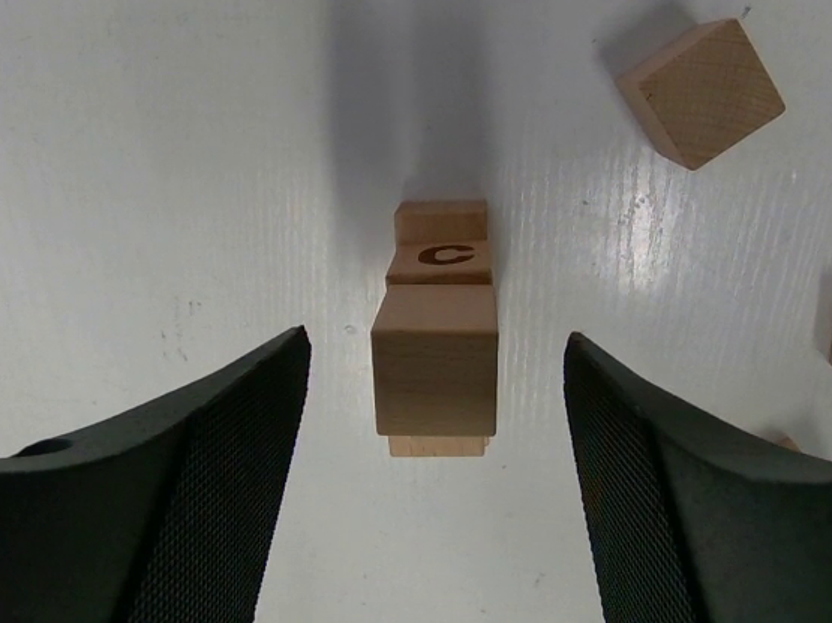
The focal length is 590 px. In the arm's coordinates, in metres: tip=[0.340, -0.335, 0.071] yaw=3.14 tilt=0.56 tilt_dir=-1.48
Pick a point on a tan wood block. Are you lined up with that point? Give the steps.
Tan wood block: pixel (423, 222)
Spot straight below the gripper: (433, 339)
Offset right in the picture ≈ -0.008 m
Offset up in the picture ≈ 0.019 m
Picture right, in the arm's axes = (cos(yaw), sin(yaw)) = (cos(3.14), sin(3.14)) = (-1.000, 0.002)
Picture up, in the arm's axes = (-sin(yaw), cos(yaw)) = (-0.002, -1.000)
Move = offset right × picture right + offset up × picture up = -0.008 × (-1.000, 0.002) + 0.019 × (-0.002, -1.000) = (0.008, -0.019) m
New position = tip + move = (0.340, -0.335) + (0.008, -0.019) = (0.348, -0.354) m
Distance to move = √(0.008² + (-0.019)²) = 0.021 m
Lined up (within 0.02 m)? 0.021 ≥ 0.02, so no
